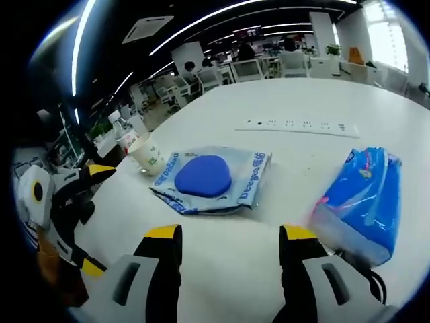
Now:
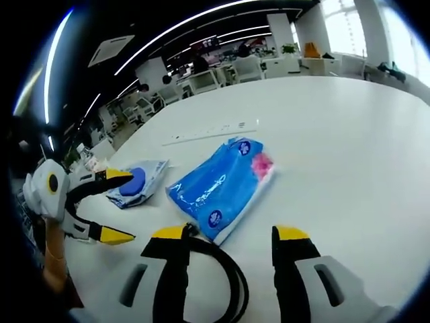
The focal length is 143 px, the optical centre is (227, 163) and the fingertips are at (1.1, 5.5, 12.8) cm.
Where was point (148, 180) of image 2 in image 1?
[246, 180]
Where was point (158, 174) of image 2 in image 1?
[262, 172]
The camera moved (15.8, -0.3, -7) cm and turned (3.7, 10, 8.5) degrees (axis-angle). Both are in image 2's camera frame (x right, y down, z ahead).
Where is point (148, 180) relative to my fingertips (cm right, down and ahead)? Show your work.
Same point in image 1: (246, 180)
Lens distortion: too large to triangulate
Depth ~ 26.4 cm
Right of the camera ~ -16.5 cm
Down from the camera ~ 3.6 cm
From the fingertips = (right, down, depth) - fingertips = (-16.5, 3.6, 26.4) - (1.1, 5.5, 12.8) = (-17.6, -1.9, 13.6) cm
Between the fingers? no
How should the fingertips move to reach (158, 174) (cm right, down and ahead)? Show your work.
Same point in image 1: (262, 172)
Lens distortion: too large to triangulate
Depth ~ 26.8 cm
Right of the camera ~ -14.3 cm
Down from the camera ~ 2.3 cm
From the fingertips = (right, down, depth) - fingertips = (-14.3, 2.3, 26.8) - (1.1, 5.5, 12.8) = (-15.4, -3.2, 14.0) cm
Between the fingers? no
